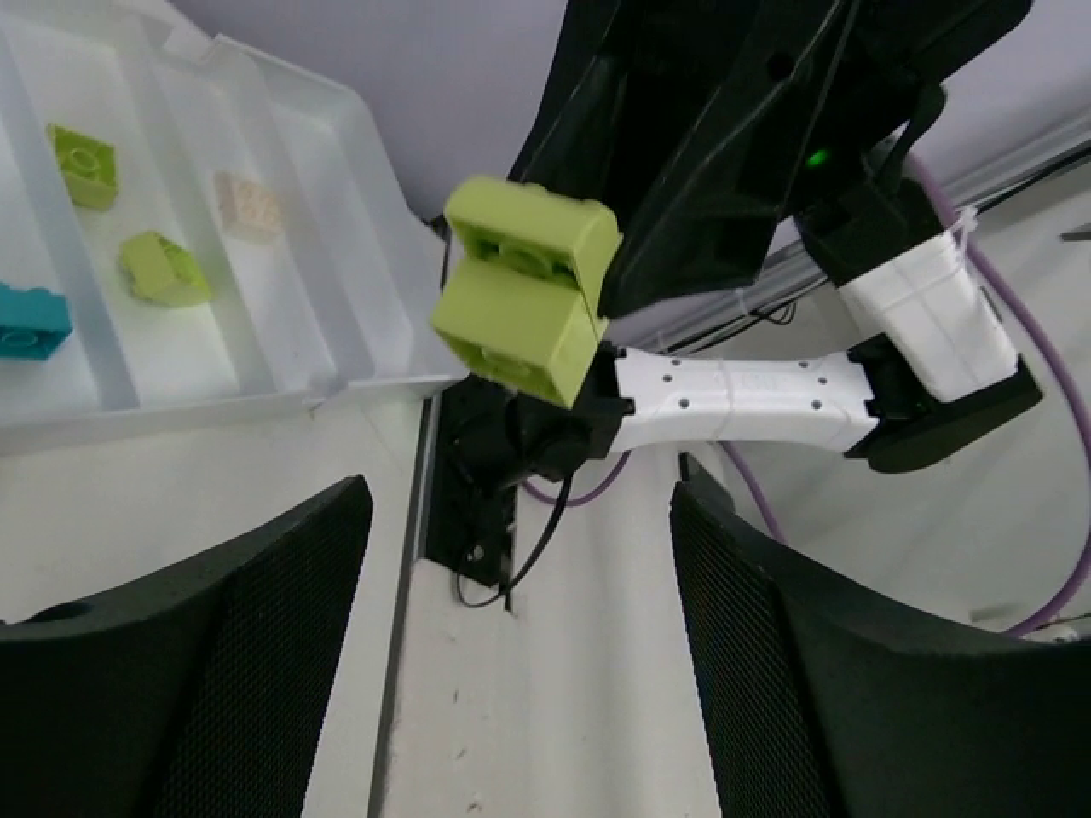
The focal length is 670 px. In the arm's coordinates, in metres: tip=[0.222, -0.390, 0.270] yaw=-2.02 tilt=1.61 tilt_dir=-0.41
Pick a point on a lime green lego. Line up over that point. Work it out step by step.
Lime green lego: at (517, 314)
Going straight down, the gripper lands at: (58, 724)
Gap right in the picture ≈ -0.021 m, ignoring height (the point only appears right of the landing spot because of the viewpoint)
Gap up in the picture ≈ 0.030 m
Picture right, in the arm's axes = (cos(yaw), sin(yaw)) = (cos(-2.02), sin(-2.02)) = (-0.434, -0.901)
Picture up, in the arm's axes = (-sin(yaw), cos(yaw)) = (0.901, -0.434)
Move = gap right × picture right + gap up × picture up = -0.021 × (-0.434, -0.901) + 0.030 × (0.901, -0.434) = (0.036, 0.006) m
Target = tip + move = (0.222, -0.390) + (0.036, 0.006) = (0.258, -0.384) m
Length of the move = √(0.036² + 0.006²) = 0.036 m
Lined up before moving (within 0.02 m)? 0.036 ≥ 0.02, so no
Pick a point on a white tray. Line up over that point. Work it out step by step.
White tray: at (316, 314)
Going straight down, the gripper lands at: (58, 724)
Gap right in the picture ≈ 0.032 m
Gap up in the picture ≈ 0.283 m
Picture right, in the arm's axes = (cos(yaw), sin(yaw)) = (cos(-2.02), sin(-2.02)) = (-0.434, -0.901)
Picture up, in the arm's axes = (-sin(yaw), cos(yaw)) = (0.901, -0.434)
Move = gap right × picture right + gap up × picture up = 0.032 × (-0.434, -0.901) + 0.283 × (0.901, -0.434) = (0.241, -0.152) m
Target = tip + move = (0.222, -0.390) + (0.241, -0.152) = (0.463, -0.542) m
Length of the move = √(0.241² + (-0.152)²) = 0.285 m
Lined up before moving (within 0.02 m)? 0.285 ≥ 0.02, so no
